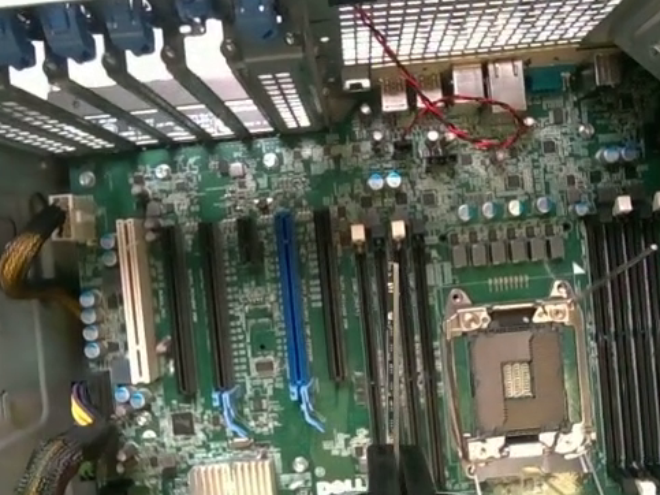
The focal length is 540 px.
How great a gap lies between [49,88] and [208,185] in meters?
0.11

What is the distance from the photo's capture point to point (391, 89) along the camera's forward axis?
273 millimetres

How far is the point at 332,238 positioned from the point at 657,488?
8.38 inches

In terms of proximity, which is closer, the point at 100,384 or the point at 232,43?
the point at 232,43

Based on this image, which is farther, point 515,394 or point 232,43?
point 515,394

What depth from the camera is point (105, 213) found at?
0.976ft

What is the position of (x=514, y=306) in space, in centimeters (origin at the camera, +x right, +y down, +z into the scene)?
(9.8, 3.2, 28.1)

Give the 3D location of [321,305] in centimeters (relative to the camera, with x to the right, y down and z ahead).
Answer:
(-0.4, 3.1, 29.0)

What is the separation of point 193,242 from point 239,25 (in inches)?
5.77

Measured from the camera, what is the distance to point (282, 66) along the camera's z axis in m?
0.19

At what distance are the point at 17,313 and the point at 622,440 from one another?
12.35 inches

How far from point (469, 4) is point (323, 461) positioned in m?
0.23

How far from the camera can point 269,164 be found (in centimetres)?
29.3

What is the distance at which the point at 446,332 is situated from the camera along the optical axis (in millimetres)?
285

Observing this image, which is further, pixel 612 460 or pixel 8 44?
pixel 612 460

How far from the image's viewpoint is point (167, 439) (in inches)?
11.58

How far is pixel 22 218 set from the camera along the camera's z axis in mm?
269

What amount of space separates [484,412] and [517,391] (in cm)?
2.1

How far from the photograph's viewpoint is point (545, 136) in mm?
285

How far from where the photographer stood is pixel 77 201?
0.28 m

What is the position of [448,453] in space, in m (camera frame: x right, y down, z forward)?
(0.064, 0.111, 0.284)
